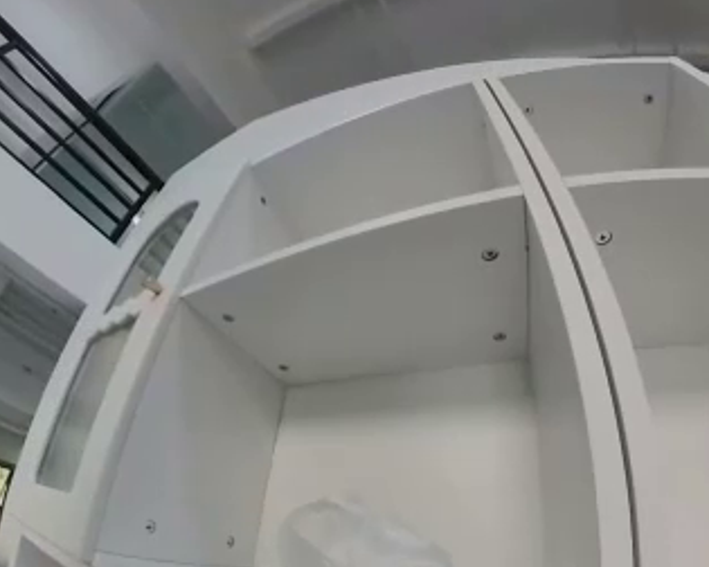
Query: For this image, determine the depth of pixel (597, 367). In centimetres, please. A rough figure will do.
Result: 16 cm.
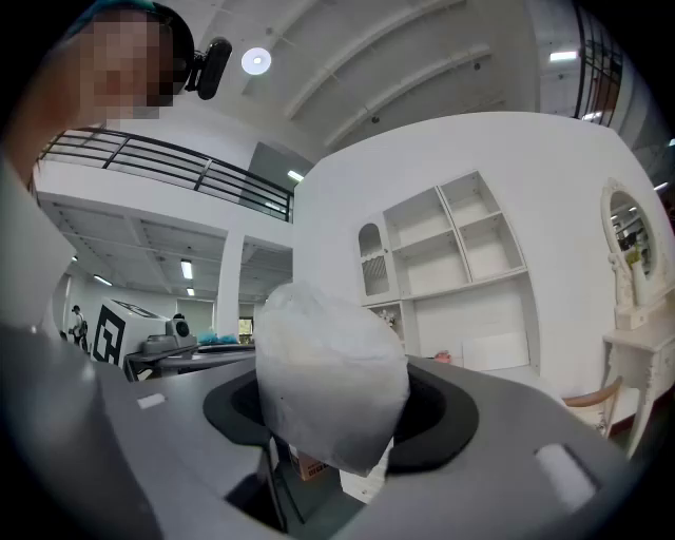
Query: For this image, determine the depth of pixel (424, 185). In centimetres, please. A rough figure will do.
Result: 117 cm.
